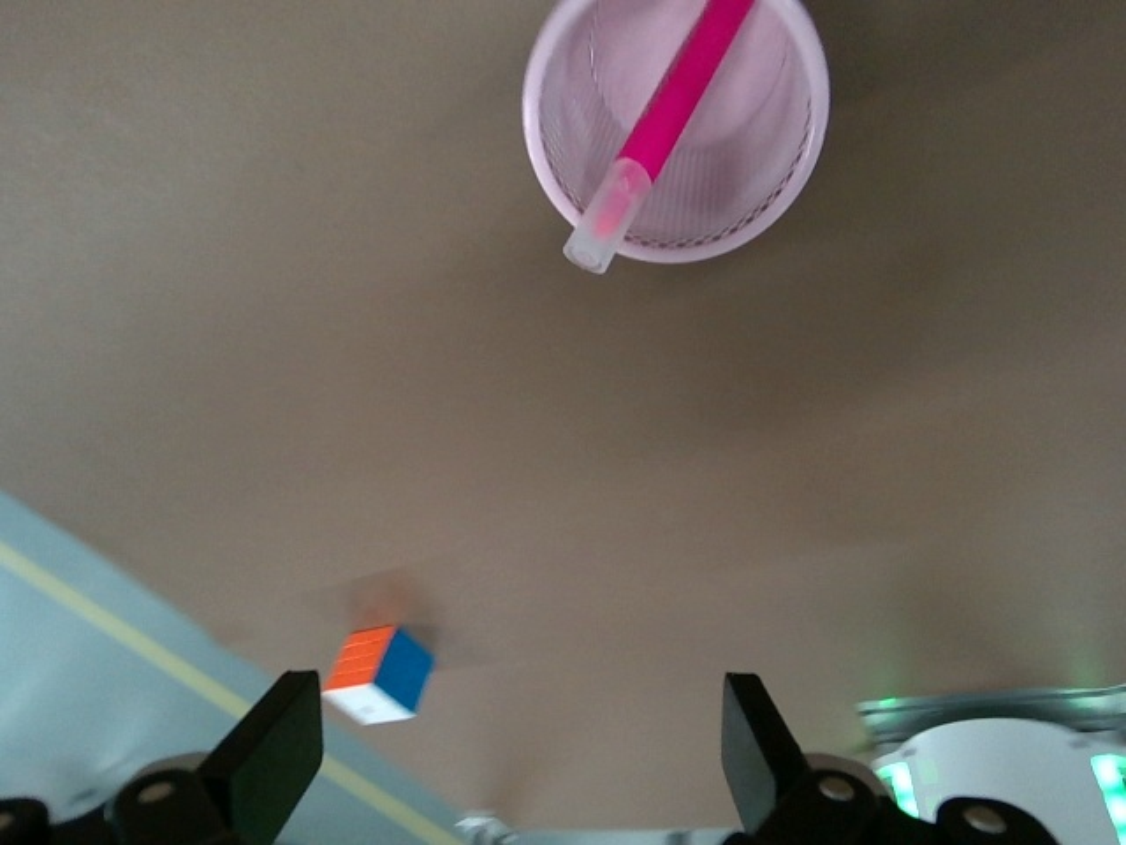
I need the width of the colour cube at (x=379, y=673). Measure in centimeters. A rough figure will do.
9 cm
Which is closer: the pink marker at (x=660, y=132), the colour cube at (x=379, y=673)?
The pink marker
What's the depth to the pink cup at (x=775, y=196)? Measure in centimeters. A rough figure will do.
22 cm
